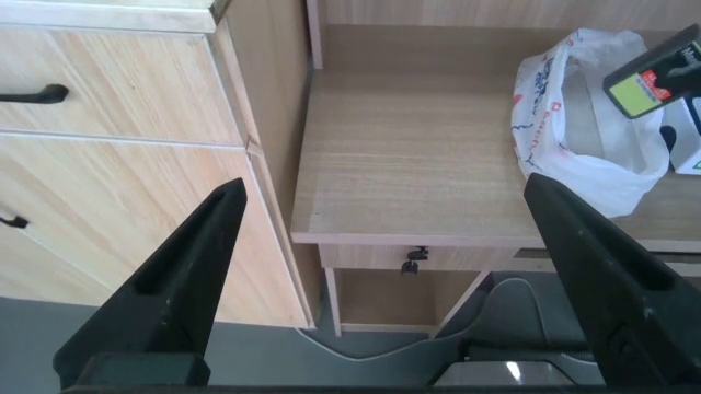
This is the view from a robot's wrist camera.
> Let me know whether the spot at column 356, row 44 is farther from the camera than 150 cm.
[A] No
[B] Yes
A
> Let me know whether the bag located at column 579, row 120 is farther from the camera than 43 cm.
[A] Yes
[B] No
A
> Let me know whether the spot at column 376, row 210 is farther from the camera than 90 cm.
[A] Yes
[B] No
B
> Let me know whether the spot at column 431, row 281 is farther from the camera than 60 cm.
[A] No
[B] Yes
B
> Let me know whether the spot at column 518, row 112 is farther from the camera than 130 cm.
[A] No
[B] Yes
A
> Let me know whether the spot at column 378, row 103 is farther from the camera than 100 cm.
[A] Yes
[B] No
B
